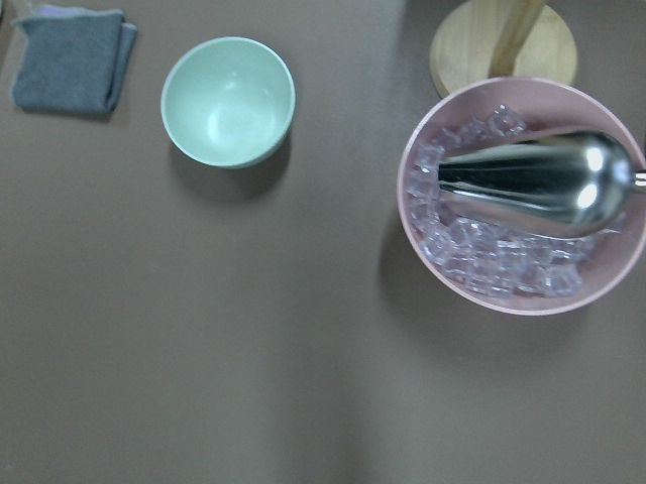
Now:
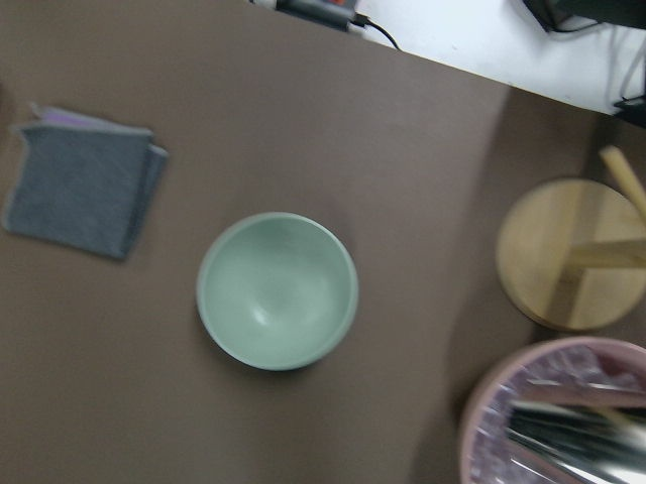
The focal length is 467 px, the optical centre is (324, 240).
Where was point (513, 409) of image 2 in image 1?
[439, 164]
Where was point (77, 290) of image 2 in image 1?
[68, 145]
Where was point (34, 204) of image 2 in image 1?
[33, 81]
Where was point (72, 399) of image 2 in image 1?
[66, 234]
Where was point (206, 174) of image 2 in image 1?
[169, 38]
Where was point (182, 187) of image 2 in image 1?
[150, 51]
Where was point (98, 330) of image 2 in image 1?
[86, 174]
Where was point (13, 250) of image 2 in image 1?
[18, 120]
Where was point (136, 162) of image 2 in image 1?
[111, 35]
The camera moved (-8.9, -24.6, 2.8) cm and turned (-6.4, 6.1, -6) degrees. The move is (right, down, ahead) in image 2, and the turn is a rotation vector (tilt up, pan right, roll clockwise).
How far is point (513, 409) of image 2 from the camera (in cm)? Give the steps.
In image 1: (439, 164)
Lens distortion: small
Corrected for the turn = (439, 164) rotated by (6.4, -6.1, 6) degrees = (399, 122)
Disparity in y = 122 − 409 = -287 px
Pixels from centre = 122 − 240 = -118 px
Depth = (focal length × move down − pixels from centre × move ahead) ÷ disparity = (467 × (-24.6) − (-118) × 2.8) ÷ (-287) = (-11488.2 − (-330.4)) ÷ (-287) = -11157.8 ÷ (-287) = 38.9 cm
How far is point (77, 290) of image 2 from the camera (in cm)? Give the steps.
In image 1: (68, 145)
Lens distortion: small
Corrected for the turn = (68, 145) rotated by (6.4, -6.1, 6) degrees = (4, 48)
Disparity in y = 48 − 290 = -242 px
Pixels from centre = 48 − 240 = -192 px
Depth = (focal length × move down − pixels from centre × move ahead) ÷ disparity = (467 × (-24.6) − (-192) × 2.8) ÷ (-242) = (-11488.2 − (-537.6)) ÷ (-242) = -10950.6 ÷ (-242) = 45.3 cm
